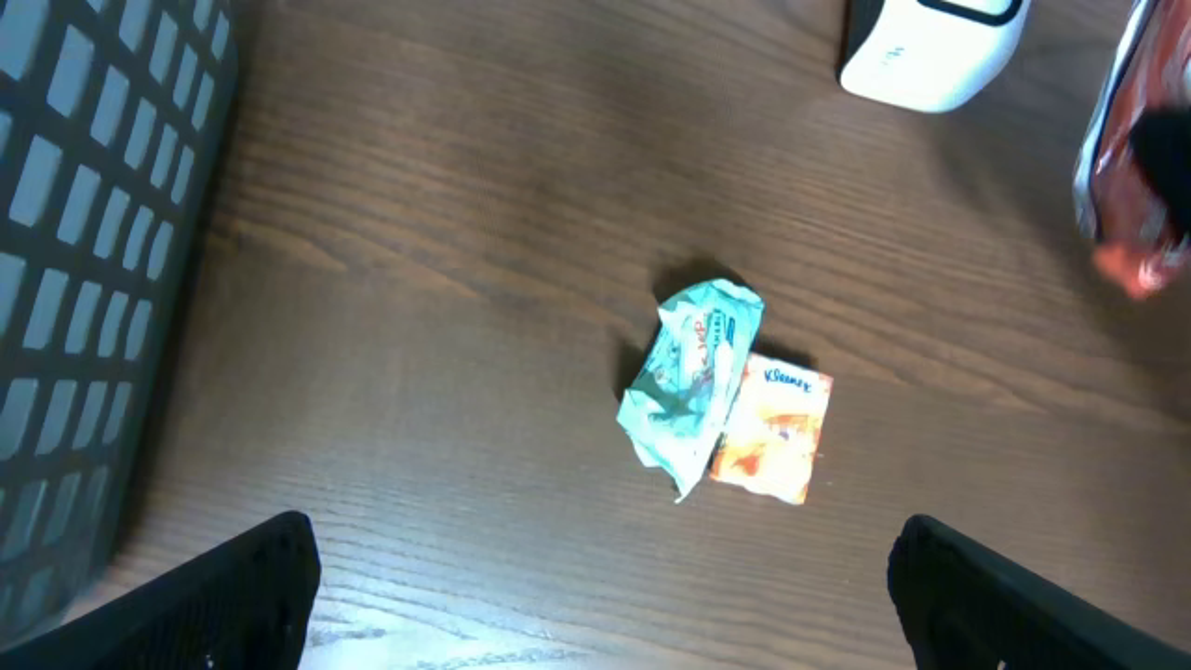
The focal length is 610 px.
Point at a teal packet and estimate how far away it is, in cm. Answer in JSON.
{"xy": [672, 417], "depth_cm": 31.4}
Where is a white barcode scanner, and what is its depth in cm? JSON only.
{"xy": [927, 47], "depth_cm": 35.7}
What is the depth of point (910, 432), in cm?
38.3
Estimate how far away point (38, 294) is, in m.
0.191
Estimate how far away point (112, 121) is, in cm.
21.2
